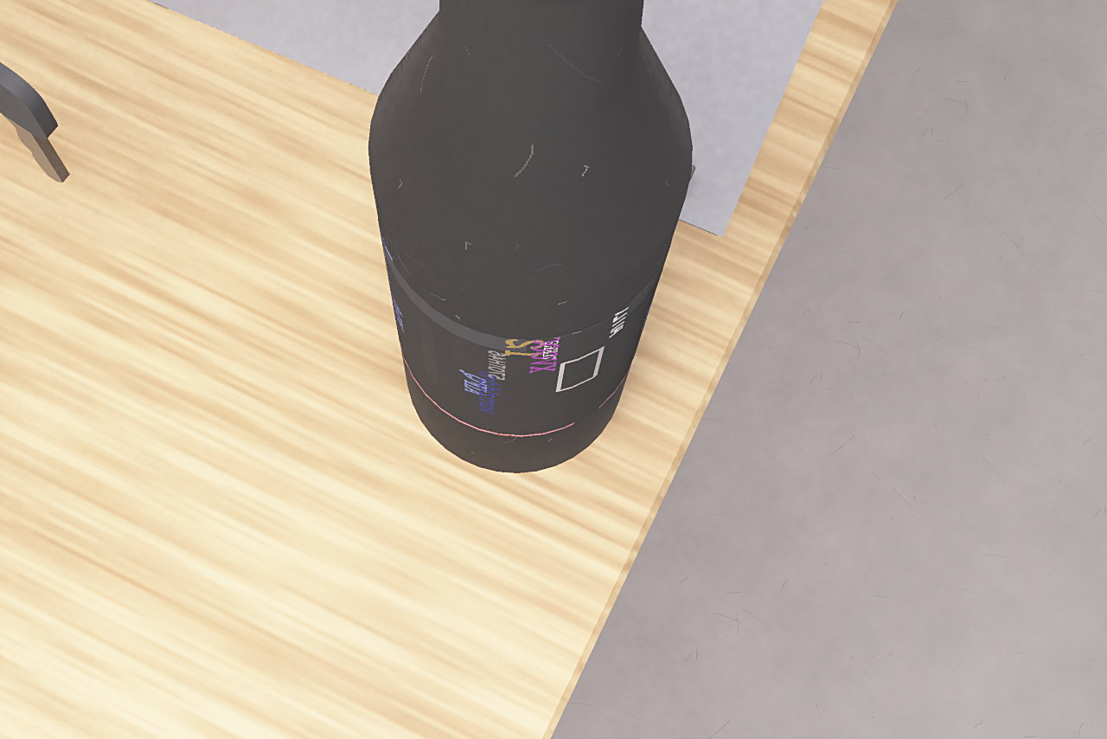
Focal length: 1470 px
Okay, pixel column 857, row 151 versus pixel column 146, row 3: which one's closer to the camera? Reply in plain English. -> In the depth comparison of pixel column 857, row 151 and pixel column 146, row 3, the closer one is pixel column 146, row 3.
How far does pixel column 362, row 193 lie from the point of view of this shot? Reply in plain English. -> The estimated depth of pixel column 362, row 193 from the camera is 16.4 inches.
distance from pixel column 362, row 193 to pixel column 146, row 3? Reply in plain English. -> The distance of pixel column 362, row 193 from pixel column 146, row 3 is about 3.5 inches.
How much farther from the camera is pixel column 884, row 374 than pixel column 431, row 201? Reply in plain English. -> Along the optical axis, pixel column 884, row 374 is offset behind pixel column 431, row 201 by 38.0 inches.
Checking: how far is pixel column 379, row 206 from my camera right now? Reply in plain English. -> Pixel column 379, row 206 appears at a camera distance of 10.6 inches.
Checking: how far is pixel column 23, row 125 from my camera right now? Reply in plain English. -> The camera is separated from pixel column 23, row 125 by 11.6 inches.
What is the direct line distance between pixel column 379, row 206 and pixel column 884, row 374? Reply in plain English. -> From pixel column 379, row 206 to pixel column 884, row 374 it is 39.2 inches.
